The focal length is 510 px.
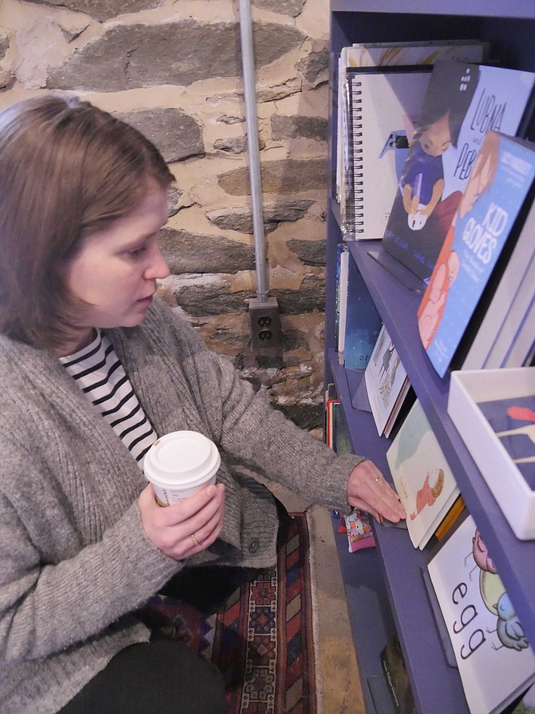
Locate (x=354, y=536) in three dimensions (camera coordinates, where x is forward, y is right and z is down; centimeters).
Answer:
(133, 23, 47)

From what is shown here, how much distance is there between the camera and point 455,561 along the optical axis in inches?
31.6

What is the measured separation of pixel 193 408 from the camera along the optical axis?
104 centimetres

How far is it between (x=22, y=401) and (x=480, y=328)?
0.65 m

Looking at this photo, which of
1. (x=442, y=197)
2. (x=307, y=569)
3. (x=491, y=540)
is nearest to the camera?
(x=491, y=540)

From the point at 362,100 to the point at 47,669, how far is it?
1.14 metres

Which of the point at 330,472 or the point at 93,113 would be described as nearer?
the point at 93,113

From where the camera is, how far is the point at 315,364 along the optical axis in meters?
1.77

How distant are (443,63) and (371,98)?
0.49 feet

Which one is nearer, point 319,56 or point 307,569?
point 319,56

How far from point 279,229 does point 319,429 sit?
810 millimetres

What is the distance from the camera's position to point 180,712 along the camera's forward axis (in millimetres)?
885

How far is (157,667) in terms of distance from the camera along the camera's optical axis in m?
0.93

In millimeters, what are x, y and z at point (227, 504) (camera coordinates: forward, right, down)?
(1080, -85, 310)

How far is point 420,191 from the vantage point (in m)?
0.84

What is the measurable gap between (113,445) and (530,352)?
0.66 m

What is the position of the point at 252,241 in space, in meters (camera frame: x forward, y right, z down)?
(1.48, -0.04, -0.33)

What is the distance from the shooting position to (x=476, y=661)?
73 centimetres

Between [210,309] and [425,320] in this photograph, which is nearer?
[425,320]

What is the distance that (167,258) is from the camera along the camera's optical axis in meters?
1.48

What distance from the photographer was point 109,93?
123 cm

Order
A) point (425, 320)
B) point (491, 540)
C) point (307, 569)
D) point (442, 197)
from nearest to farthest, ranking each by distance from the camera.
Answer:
point (491, 540)
point (425, 320)
point (442, 197)
point (307, 569)

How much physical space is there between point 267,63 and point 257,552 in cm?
114
